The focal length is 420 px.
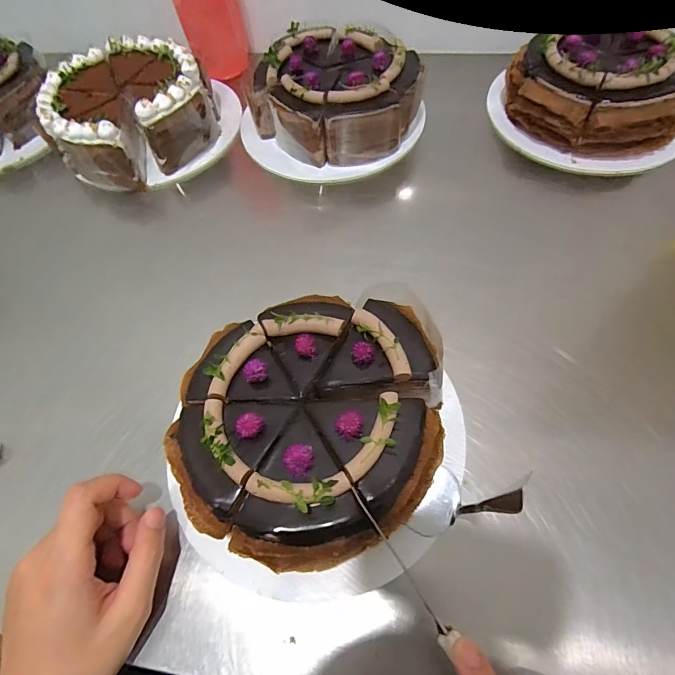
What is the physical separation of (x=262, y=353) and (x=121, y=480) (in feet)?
0.383

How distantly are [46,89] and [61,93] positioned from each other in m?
0.014

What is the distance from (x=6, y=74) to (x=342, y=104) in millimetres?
406

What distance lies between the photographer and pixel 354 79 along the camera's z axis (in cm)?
41.0

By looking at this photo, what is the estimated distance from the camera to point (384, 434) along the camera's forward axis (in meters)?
0.241

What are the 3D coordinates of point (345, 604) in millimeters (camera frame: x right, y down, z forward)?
(5, 163, 255)

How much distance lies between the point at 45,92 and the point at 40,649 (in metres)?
0.507

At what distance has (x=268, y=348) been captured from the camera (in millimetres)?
287

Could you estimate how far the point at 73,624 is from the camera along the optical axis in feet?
0.715

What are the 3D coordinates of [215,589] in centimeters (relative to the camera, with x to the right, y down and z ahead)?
(-7.7, 15.9, 26.4)

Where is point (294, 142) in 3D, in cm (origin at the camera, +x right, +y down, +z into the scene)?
(-4.5, -20.3, 43.5)

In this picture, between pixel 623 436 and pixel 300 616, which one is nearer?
pixel 300 616

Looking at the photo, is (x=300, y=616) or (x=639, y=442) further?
(x=639, y=442)

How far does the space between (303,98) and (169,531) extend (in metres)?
0.392

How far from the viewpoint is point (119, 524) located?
26.6 centimetres

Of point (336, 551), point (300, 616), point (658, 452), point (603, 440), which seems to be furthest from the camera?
point (603, 440)

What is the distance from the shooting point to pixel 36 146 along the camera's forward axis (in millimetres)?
510

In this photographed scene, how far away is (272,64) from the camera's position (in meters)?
0.432

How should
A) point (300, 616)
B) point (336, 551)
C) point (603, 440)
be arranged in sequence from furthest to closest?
1. point (603, 440)
2. point (300, 616)
3. point (336, 551)

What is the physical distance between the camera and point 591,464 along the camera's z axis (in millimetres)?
433

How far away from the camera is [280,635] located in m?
0.251

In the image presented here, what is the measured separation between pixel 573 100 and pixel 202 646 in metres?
0.535
